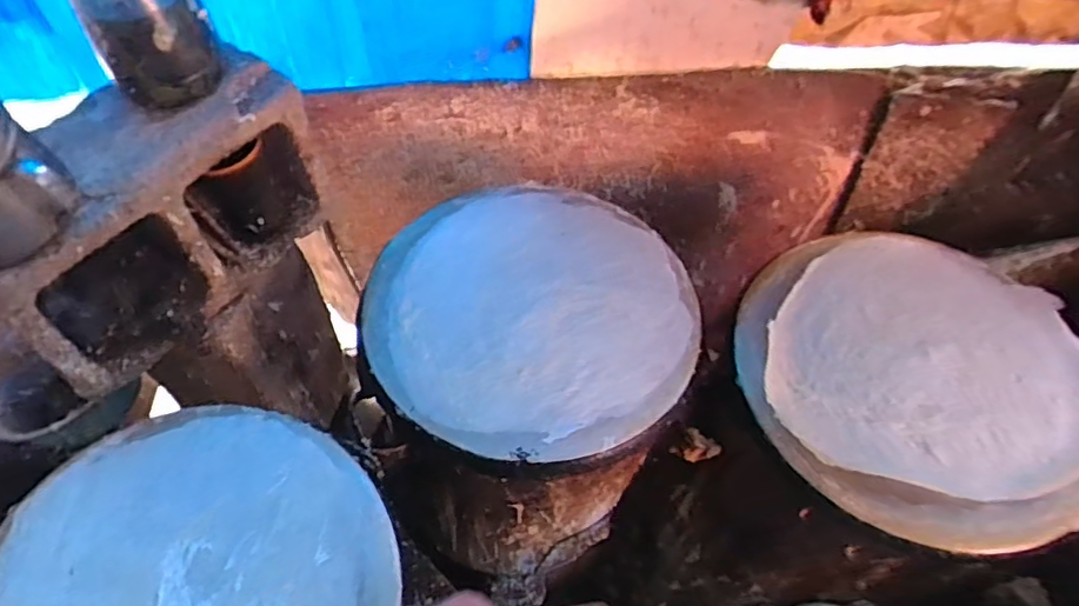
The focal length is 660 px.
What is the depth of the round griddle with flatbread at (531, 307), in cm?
74.4
